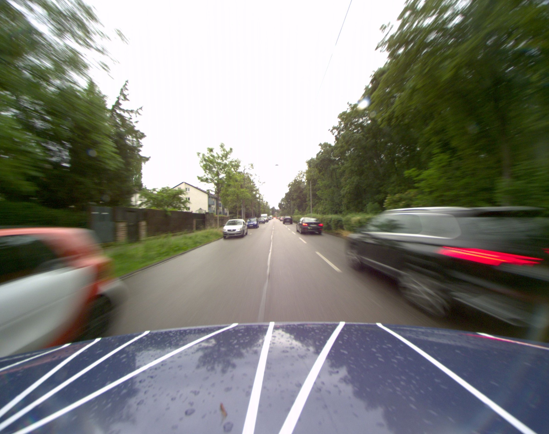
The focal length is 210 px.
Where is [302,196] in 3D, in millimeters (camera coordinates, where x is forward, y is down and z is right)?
(75104, -7478, 9939)

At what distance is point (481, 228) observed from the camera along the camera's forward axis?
8.17 feet

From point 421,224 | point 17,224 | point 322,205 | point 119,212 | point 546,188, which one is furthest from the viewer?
point 322,205

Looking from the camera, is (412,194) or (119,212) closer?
(119,212)

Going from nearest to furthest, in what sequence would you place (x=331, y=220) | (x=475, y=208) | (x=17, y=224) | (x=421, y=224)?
(x=421, y=224), (x=17, y=224), (x=475, y=208), (x=331, y=220)

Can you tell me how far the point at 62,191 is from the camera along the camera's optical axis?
1022cm

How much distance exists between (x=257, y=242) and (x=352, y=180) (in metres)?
18.9

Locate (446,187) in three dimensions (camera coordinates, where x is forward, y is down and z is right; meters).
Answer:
(14.43, -2.01, 11.81)

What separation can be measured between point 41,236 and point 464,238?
40.2 feet

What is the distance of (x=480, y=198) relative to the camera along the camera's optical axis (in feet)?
41.7

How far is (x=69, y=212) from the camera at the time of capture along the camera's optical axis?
9.99 meters

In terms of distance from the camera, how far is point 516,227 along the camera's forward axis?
7.39 feet

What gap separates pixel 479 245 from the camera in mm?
2444

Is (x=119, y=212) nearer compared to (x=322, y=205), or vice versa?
(x=119, y=212)

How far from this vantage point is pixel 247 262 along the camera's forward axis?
7684 millimetres

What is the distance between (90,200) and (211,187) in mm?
8627

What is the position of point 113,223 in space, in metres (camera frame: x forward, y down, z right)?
(11.00, 0.33, -8.60)

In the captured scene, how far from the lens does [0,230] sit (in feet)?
21.3

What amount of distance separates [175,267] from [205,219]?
787 inches

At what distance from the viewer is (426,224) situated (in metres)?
3.42

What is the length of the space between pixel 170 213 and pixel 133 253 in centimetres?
879

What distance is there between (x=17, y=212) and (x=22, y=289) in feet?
26.2

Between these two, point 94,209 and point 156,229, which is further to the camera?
point 156,229
